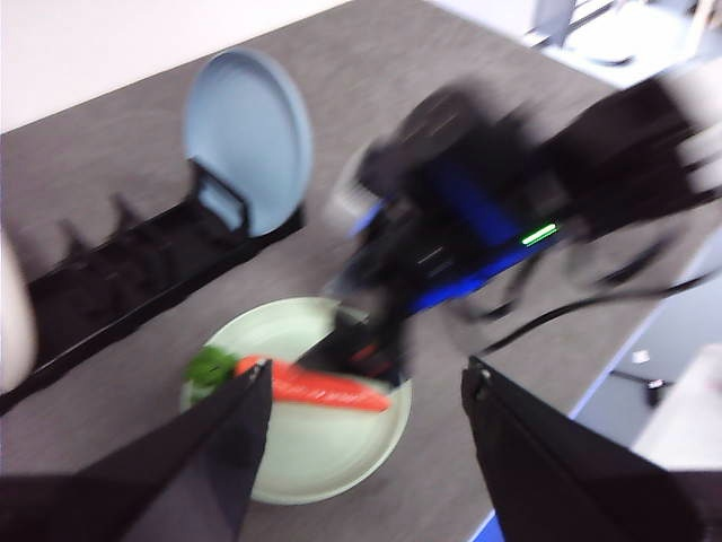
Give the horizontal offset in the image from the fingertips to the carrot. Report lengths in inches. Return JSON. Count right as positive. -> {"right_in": -2.6}
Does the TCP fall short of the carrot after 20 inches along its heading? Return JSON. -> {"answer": false}
